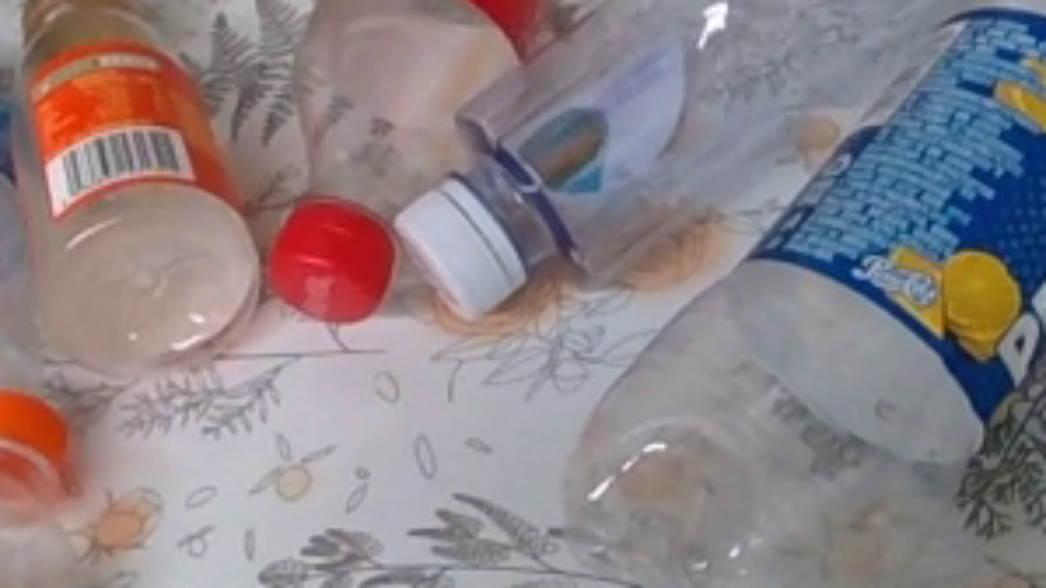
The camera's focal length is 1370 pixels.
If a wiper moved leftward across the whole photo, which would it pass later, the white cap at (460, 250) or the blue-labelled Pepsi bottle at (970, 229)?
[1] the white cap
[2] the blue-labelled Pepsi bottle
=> [1]
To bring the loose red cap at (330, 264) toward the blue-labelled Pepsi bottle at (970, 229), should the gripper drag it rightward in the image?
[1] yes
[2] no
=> [1]
